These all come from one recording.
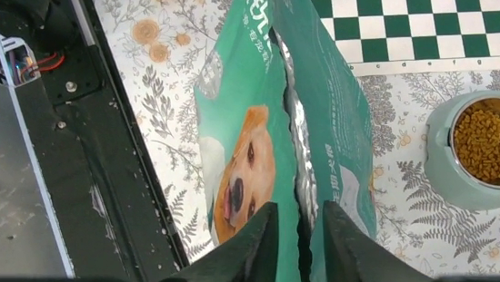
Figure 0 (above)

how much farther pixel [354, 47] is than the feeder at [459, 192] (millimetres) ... 96
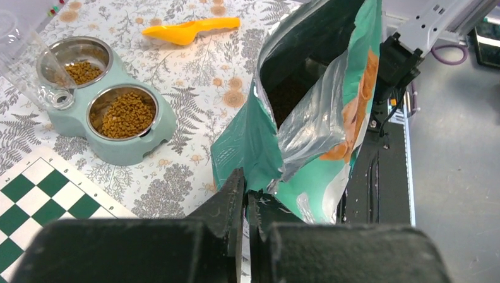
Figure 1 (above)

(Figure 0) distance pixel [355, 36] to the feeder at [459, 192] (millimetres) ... 261
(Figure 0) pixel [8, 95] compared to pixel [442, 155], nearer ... pixel [442, 155]
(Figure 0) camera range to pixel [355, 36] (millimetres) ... 559
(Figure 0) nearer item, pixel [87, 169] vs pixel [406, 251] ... pixel [406, 251]
